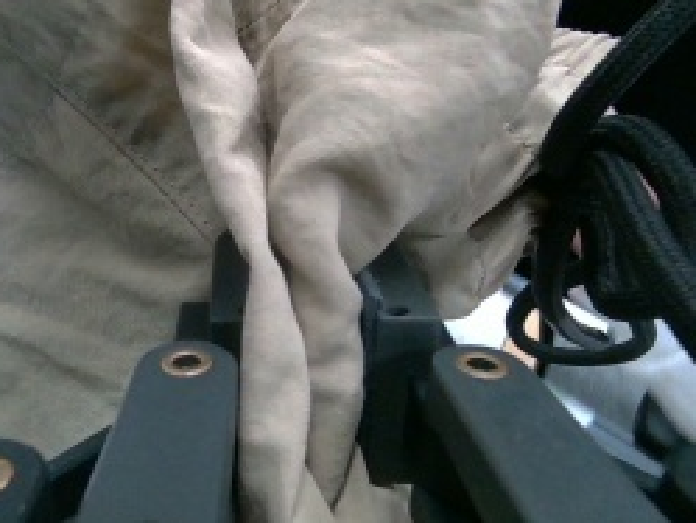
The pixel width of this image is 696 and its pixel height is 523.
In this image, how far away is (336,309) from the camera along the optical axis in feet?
0.288

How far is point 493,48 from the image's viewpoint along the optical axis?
0.097 m

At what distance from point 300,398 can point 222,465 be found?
0.070ft

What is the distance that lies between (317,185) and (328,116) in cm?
1.0

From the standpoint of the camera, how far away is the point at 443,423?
75 millimetres

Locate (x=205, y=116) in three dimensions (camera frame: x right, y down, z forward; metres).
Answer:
(-0.022, -0.023, 0.094)

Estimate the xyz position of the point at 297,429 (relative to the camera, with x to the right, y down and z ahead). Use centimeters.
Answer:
(-0.7, 2.1, 7.6)

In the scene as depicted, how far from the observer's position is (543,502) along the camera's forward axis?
0.058 meters

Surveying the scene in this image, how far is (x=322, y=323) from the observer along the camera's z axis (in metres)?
0.087

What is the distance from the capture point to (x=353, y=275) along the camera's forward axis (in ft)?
0.318

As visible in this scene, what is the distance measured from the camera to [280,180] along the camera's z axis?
0.090 metres

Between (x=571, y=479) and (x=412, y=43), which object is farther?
(x=412, y=43)

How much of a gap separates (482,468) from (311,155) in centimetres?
4.8

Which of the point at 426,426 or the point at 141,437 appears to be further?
the point at 426,426

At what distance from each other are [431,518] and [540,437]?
0.071 feet

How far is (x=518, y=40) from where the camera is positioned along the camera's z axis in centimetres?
9.9

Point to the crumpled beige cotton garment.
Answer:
(129, 163)
